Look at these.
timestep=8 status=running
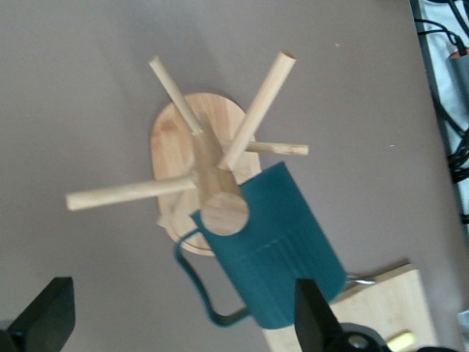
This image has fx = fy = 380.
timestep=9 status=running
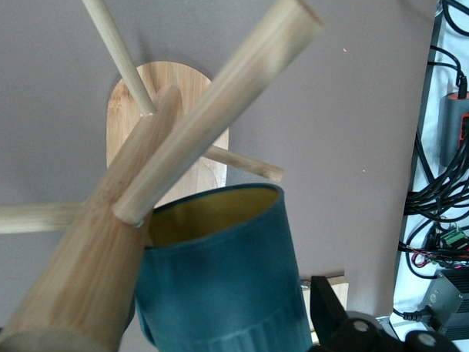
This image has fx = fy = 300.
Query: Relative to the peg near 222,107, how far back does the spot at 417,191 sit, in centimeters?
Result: 33.9 cm
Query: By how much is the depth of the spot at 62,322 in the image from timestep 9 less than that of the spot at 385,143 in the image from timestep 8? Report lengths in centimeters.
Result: 44.5 cm
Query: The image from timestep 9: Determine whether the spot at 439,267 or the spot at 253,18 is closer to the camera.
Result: the spot at 253,18
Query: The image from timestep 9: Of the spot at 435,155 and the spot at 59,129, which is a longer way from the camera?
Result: the spot at 435,155
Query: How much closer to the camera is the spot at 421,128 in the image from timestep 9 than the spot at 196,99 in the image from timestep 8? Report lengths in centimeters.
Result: 6.6 cm
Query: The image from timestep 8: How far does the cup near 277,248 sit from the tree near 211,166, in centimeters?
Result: 6.8 cm
